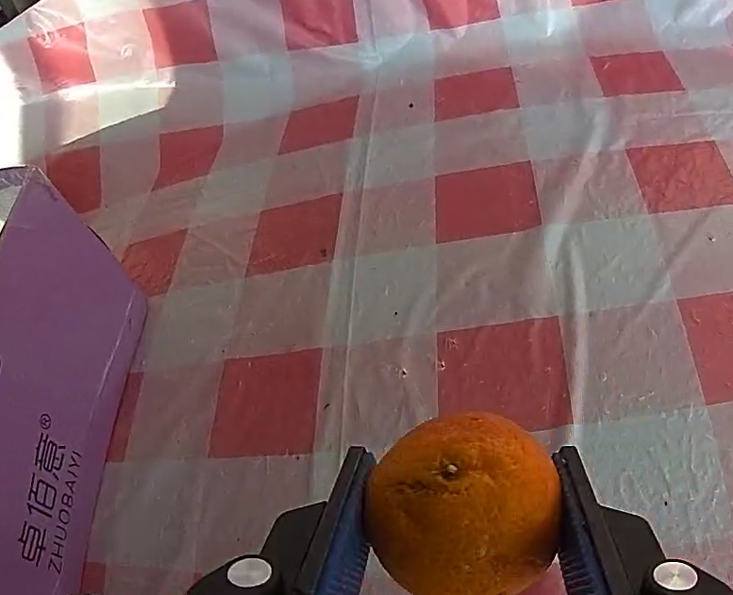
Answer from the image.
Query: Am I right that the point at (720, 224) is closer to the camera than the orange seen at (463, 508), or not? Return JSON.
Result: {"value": false}
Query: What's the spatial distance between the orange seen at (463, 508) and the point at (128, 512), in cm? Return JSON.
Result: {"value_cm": 23.5}
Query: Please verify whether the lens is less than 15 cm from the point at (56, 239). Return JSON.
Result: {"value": false}
